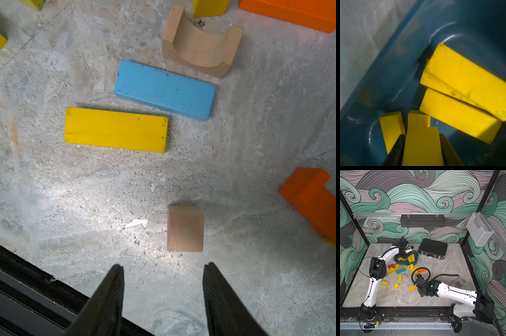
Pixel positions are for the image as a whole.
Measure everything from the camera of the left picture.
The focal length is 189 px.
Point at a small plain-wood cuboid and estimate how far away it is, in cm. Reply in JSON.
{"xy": [185, 228], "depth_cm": 15.5}
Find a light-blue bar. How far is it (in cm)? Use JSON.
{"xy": [165, 89], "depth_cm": 16.6}
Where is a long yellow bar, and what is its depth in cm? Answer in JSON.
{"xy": [115, 129], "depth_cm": 16.9}
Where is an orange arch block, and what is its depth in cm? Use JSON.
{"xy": [325, 206], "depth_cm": 16.3}
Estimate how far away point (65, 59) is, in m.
0.179
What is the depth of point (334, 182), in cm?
18.3
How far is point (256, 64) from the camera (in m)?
0.179
